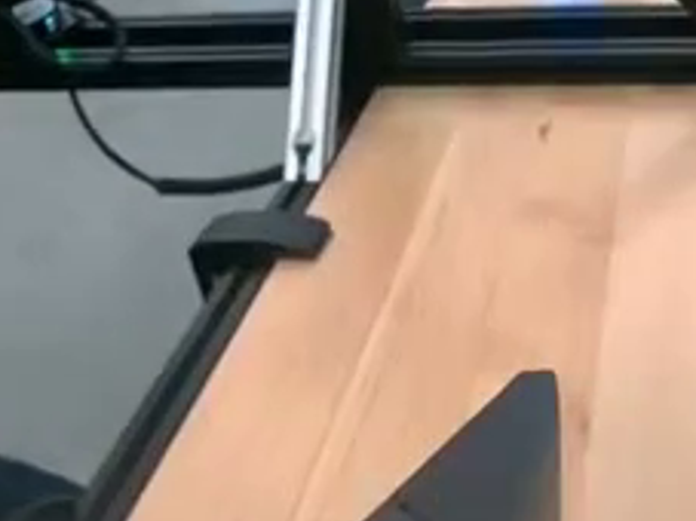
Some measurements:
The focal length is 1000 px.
closer to viewer the spot at pixel x=390, y=458 vs the spot at pixel x=277, y=249: the spot at pixel x=390, y=458
the spot at pixel x=538, y=157 to the spot at pixel x=142, y=448 depth separation: 4.7 inches
camera-nearest of the spot at pixel x=433, y=191 and the spot at pixel x=513, y=427: the spot at pixel x=513, y=427
viewer distance to the spot at pixel x=562, y=314: 15.4 inches
3D dist the spot at pixel x=433, y=191 to the spot at pixel x=277, y=249: 3.2 inches
